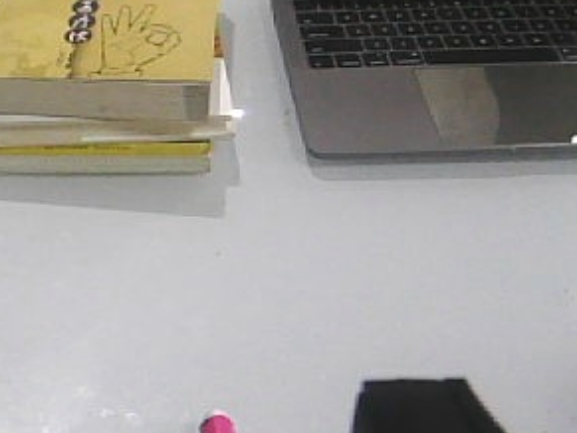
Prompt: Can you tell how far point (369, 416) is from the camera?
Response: about 10.5 cm

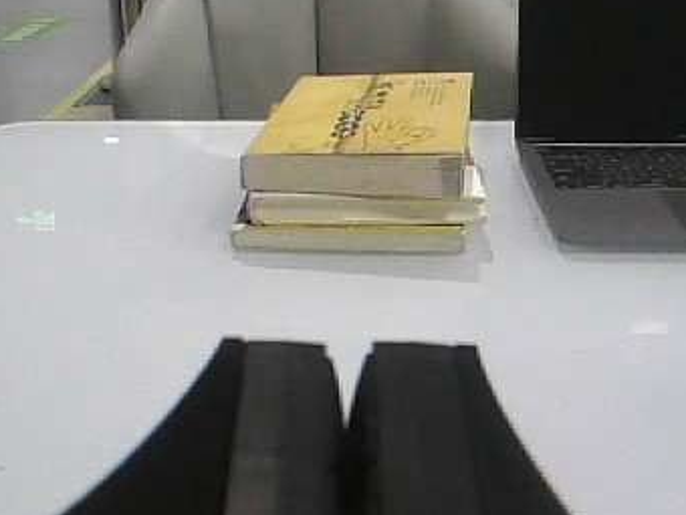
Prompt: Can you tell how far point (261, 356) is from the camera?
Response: about 11.4 cm

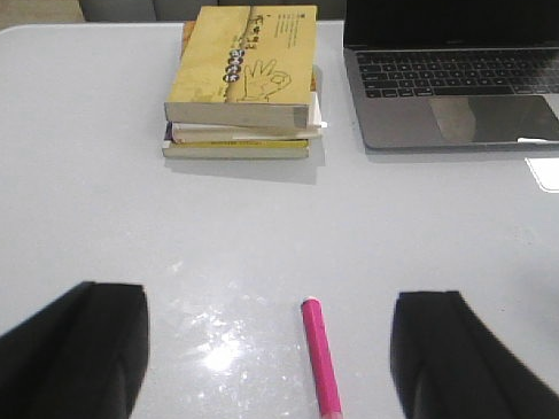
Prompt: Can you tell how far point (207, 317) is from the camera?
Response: about 45.5 cm

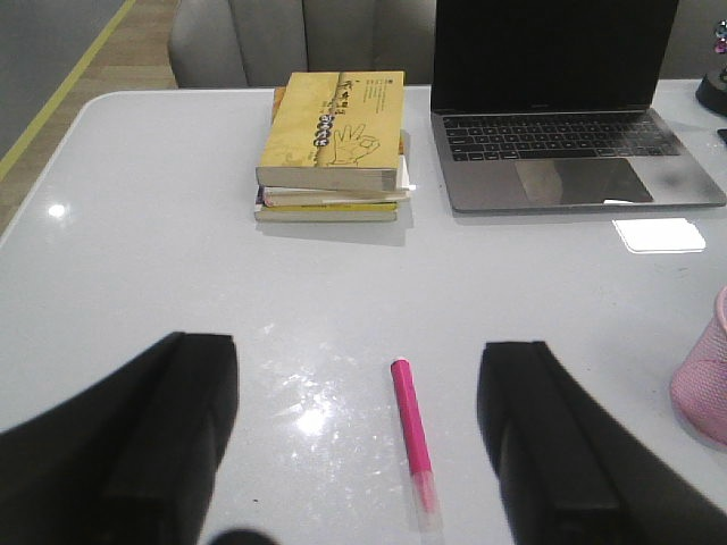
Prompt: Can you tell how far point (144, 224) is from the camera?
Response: about 59.7 cm

